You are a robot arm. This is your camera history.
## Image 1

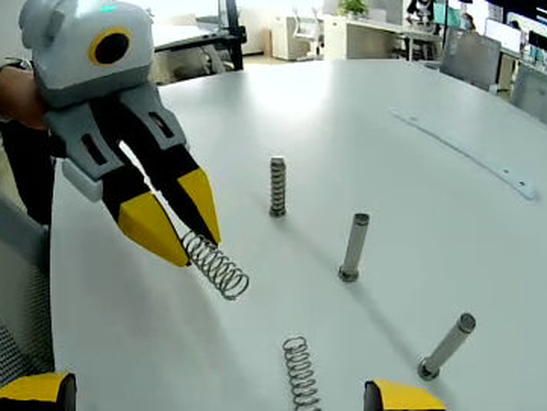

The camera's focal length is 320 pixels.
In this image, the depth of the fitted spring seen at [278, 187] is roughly 296 mm.
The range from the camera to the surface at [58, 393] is 97 mm.
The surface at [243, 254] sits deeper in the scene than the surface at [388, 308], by 44 mm.
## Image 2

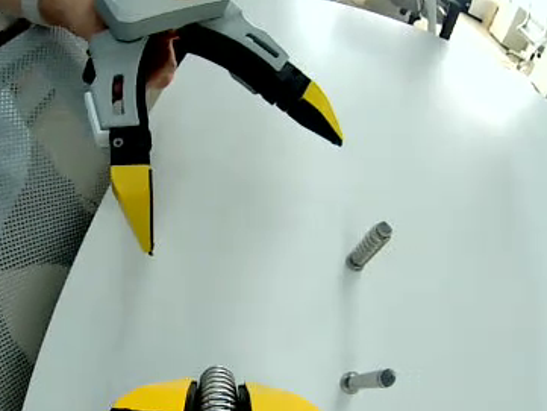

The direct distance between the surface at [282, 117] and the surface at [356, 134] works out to 85 mm.
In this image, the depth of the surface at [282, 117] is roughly 346 mm.
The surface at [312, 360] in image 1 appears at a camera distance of 194 mm.
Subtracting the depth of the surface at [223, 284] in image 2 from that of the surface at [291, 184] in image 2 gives 61 mm.
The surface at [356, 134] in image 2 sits 350 mm from the camera.
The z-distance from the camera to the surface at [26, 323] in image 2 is 207 mm.
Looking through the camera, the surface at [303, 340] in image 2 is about 222 mm away.
